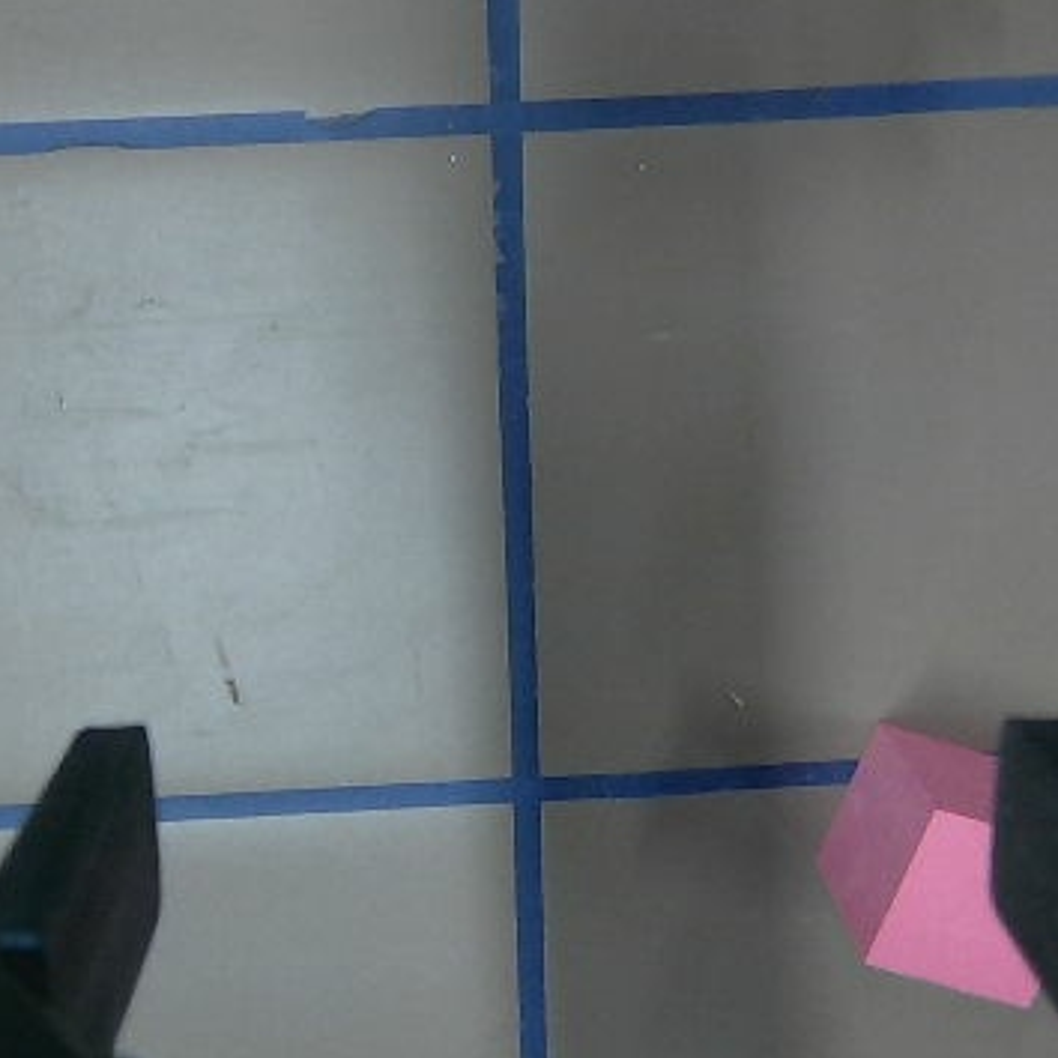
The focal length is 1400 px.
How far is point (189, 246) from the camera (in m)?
0.45
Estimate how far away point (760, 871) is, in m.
0.51
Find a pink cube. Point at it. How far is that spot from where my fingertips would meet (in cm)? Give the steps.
Where the fingertips would meet: pixel (573, 750), depth ≈ 15.9 cm
Pink cube: pixel (910, 841), depth ≈ 45.3 cm
Forward = object depth - fingertip depth = 45.3 - 15.9 = 29.4 cm
Right of the fingertips ≈ 13.0 cm
Down from the fingertips ≈ 10.1 cm
Straight-line distance = √(forward² + right² + down²) = √(29.4² + 13.0² + 10.1²) = 33.7 cm
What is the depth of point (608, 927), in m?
0.52
